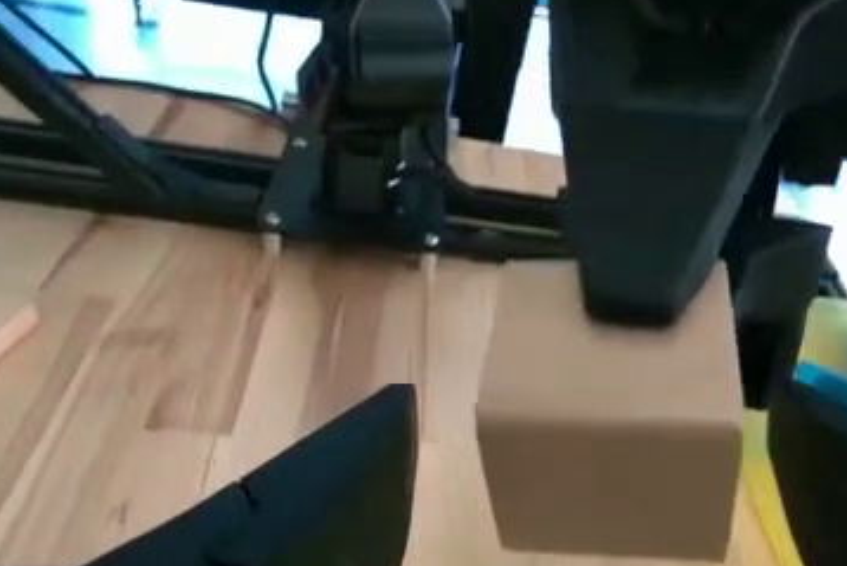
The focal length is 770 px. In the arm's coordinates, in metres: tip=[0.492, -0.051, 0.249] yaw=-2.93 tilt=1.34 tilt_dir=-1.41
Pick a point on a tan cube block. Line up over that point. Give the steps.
Tan cube block: at (606, 413)
Going straight down, the gripper lands at: (603, 411)
Error right in the picture: about -0.004 m
Error up in the picture: about -0.015 m
Picture right, in the arm's axes = (cos(yaw), sin(yaw)) = (cos(-2.93), sin(-2.93)) = (-0.978, -0.210)
Picture up, in the arm's axes = (-sin(yaw), cos(yaw)) = (0.210, -0.978)
Move = error right * picture right + error up * picture up = -0.004 * (-0.978, -0.210) + (-0.015) * (0.210, -0.978) = (0.001, 0.016) m
New position = tip + move = (0.492, -0.051) + (0.001, 0.016) = (0.493, -0.035) m
Distance to move = sqrt(0.001^2 + 0.016^2) = 0.016 m
Already lined up (within 0.02 m)? 0.016 < 0.02, so yes
